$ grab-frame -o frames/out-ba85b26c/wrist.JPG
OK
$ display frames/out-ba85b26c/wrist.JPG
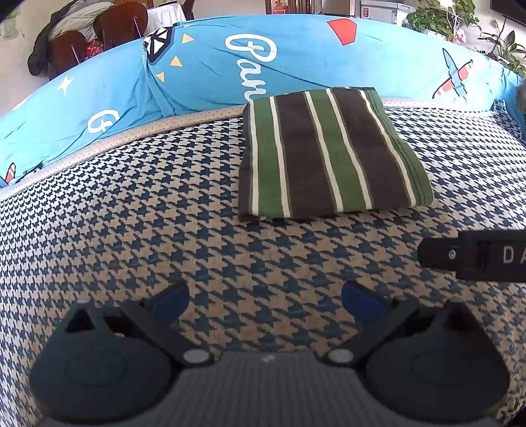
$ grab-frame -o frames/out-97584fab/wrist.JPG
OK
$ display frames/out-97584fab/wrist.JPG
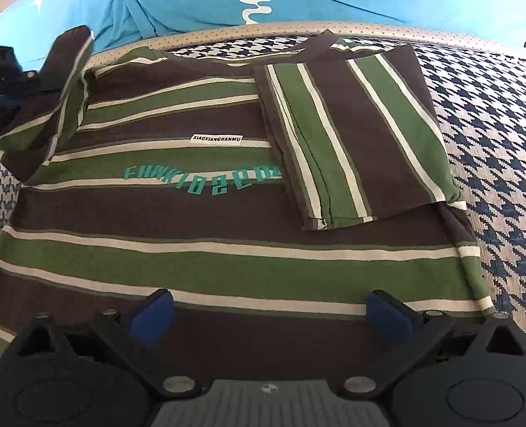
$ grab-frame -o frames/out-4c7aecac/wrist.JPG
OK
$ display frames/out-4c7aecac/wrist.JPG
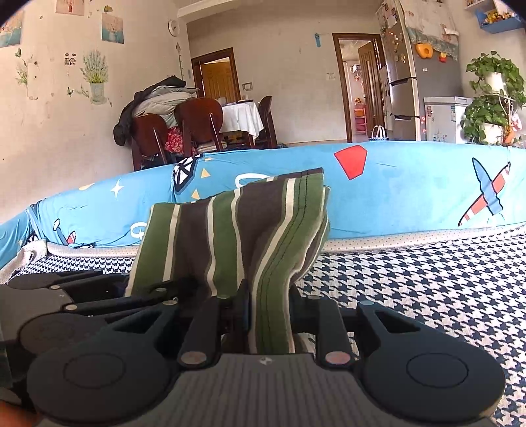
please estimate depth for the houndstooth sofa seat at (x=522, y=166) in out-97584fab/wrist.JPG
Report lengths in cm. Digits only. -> 18.3
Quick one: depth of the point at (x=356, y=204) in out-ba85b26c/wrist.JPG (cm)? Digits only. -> 21.7
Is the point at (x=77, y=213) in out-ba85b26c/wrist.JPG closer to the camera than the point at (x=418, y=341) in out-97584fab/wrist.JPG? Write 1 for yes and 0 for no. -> 0
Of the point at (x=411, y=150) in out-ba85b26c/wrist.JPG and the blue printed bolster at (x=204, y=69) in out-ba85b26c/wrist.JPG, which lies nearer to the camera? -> point at (x=411, y=150) in out-ba85b26c/wrist.JPG
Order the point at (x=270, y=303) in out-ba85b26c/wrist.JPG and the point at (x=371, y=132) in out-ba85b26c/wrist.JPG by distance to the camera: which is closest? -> point at (x=270, y=303) in out-ba85b26c/wrist.JPG
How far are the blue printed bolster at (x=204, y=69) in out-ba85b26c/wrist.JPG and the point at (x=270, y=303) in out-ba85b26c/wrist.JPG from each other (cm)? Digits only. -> 37.1
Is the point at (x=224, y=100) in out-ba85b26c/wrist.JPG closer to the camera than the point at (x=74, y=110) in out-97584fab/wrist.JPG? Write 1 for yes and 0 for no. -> 0
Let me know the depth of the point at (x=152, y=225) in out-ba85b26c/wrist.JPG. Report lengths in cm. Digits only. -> 24.1
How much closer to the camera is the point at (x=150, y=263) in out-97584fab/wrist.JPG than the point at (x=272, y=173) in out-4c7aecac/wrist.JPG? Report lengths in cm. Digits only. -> 25.8
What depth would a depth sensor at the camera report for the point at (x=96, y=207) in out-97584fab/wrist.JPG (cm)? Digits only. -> 21.0
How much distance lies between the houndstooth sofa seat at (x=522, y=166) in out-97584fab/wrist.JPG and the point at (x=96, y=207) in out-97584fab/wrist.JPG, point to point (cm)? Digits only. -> 34.1
